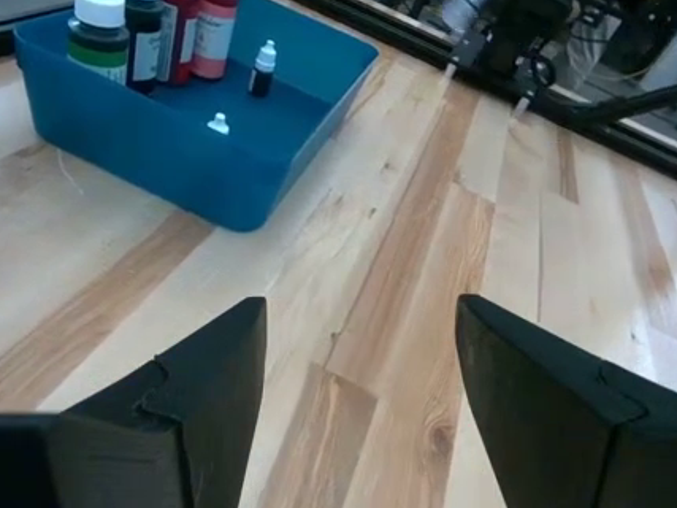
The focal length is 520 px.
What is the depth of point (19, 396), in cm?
21.6
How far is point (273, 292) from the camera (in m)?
0.305
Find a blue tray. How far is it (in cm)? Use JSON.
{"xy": [225, 177], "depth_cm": 30.0}
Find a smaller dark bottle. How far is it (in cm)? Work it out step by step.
Pixel: (260, 81)
Edge pixels: (257, 96), (271, 39)
Apparent size = √((271 - 257)² + (96 - 39)²) = 59 px
Physical size ≈ 5.2 cm
Depth = focal length · physical size / apparent size = 520 · 5.2 / 59 = 45.8 cm
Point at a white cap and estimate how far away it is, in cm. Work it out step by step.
Pixel: (99, 10)
Edge pixels: (75, 7), (124, 7)
Apparent size = 124 - 75 = 49 px
Physical size ≈ 2.8 cm
Depth = focal length · physical size / apparent size = 520 · 2.8 / 49 = 29.7 cm
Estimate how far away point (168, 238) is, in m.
0.309
